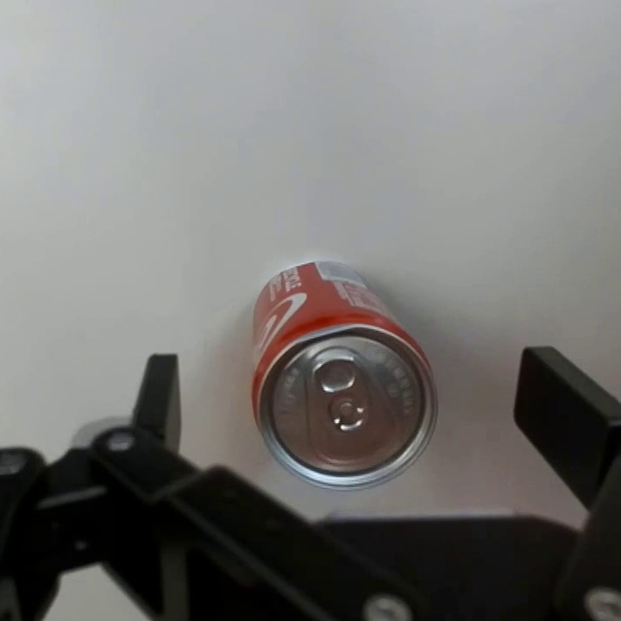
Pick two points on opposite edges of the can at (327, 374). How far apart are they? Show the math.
Physical size ≈ 5.4 cm
Opposite edges: (254, 374), (432, 374)
Size in the image = 432 - 254 = 178 px
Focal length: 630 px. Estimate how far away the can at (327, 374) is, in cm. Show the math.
Depth = focal length · physical size / size in the image = 630 · 5.4 / 178 = 19.1 cm
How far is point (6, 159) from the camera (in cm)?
28.3
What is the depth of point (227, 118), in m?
0.276
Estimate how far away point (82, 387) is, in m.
0.306
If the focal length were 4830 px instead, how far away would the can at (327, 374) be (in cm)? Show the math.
Depth = focal length · physical size / size in the image = 4830 · 5.4 / 178 = 146.5 cm
